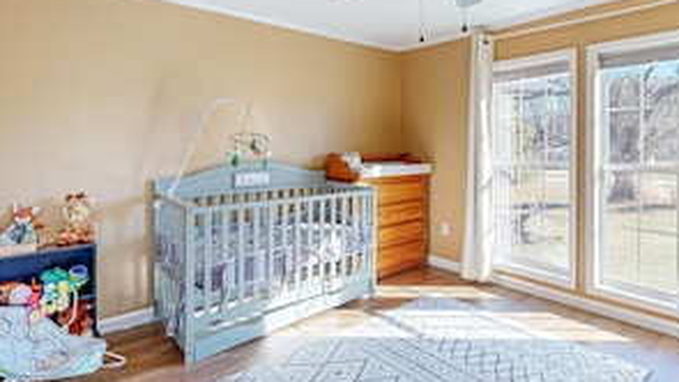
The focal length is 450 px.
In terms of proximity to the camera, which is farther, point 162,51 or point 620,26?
point 162,51

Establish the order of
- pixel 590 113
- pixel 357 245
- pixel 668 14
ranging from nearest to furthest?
pixel 668 14
pixel 590 113
pixel 357 245

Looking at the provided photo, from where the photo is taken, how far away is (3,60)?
2684 millimetres

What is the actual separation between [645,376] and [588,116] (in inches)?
65.2

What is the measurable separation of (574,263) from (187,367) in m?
2.60

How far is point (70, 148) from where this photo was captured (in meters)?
2.94

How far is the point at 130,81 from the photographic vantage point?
121 inches

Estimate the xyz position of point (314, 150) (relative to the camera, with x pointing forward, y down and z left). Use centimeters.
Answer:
(405, -40, 16)

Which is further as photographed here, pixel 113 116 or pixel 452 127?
pixel 452 127

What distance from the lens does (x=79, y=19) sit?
2866 mm

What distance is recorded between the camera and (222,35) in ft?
11.1

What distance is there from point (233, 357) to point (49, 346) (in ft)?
2.81

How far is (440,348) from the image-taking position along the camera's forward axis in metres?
2.65

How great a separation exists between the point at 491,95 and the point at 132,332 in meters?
3.10

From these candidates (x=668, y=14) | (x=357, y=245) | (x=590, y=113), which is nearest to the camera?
(x=668, y=14)

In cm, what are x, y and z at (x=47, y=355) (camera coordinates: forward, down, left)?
(236, 71, 127)

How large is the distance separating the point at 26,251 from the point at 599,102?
356 centimetres

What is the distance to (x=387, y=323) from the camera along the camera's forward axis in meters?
3.05

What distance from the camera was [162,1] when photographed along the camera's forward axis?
122 inches

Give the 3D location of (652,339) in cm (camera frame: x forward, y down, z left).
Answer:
(261, 89, -195)

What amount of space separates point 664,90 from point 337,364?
8.57 feet

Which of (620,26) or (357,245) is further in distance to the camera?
(357,245)

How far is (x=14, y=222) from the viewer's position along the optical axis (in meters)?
2.73
